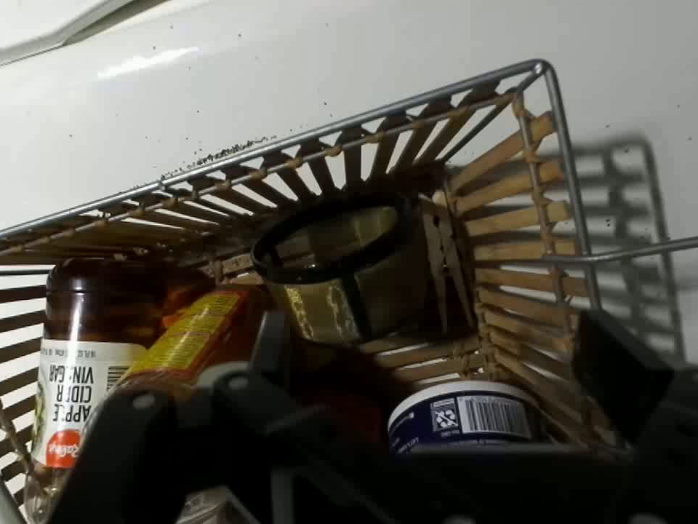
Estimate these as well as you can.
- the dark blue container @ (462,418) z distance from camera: 26cm.
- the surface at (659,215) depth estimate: 32cm.
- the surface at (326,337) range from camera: 26cm.
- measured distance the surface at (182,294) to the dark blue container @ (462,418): 18cm.
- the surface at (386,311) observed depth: 26cm.
